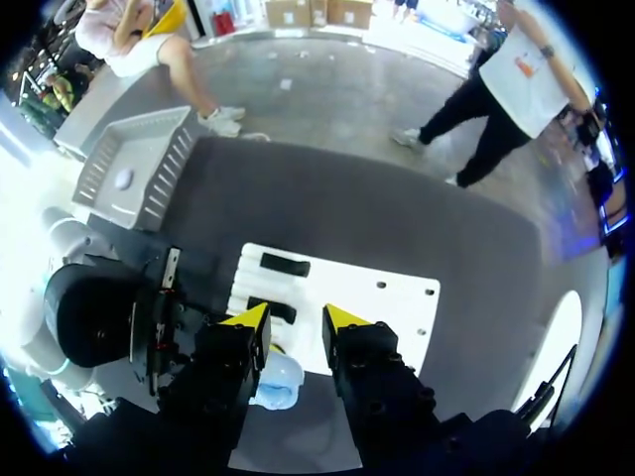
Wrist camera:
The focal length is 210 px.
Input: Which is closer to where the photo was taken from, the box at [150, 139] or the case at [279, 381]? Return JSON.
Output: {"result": "case"}
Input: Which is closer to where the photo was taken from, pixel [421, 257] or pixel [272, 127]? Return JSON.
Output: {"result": "pixel [421, 257]"}
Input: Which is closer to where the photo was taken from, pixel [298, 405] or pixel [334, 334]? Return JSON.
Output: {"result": "pixel [334, 334]"}
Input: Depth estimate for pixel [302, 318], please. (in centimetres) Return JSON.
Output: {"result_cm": 26.0}
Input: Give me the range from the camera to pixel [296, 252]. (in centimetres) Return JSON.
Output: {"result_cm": 28.8}
